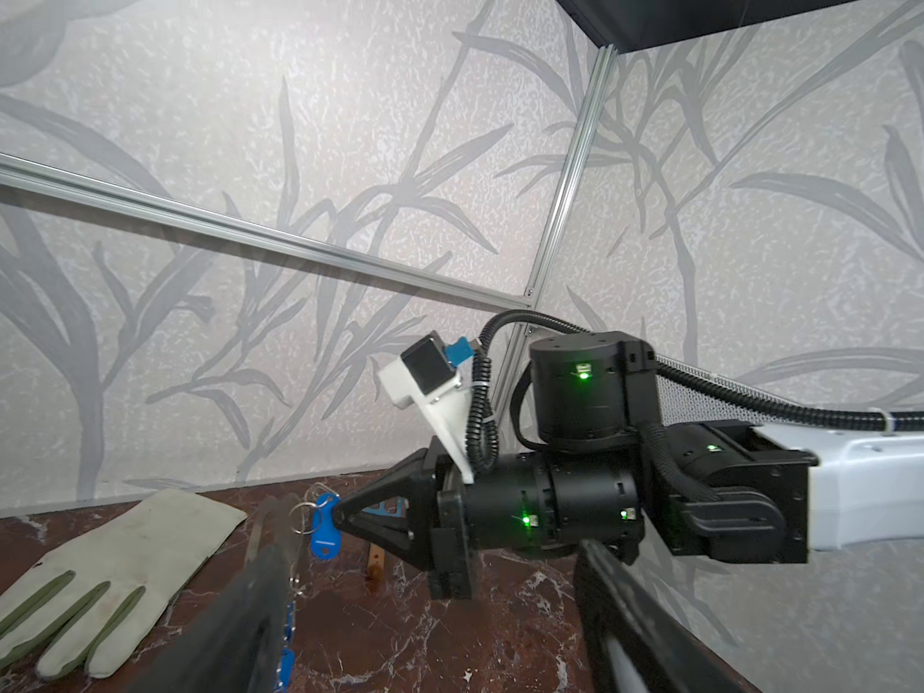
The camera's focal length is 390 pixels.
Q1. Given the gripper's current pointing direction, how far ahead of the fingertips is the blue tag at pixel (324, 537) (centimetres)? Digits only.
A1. 13.4

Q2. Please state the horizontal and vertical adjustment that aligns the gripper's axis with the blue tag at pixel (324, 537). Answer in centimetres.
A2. left 7.9, then down 16.1

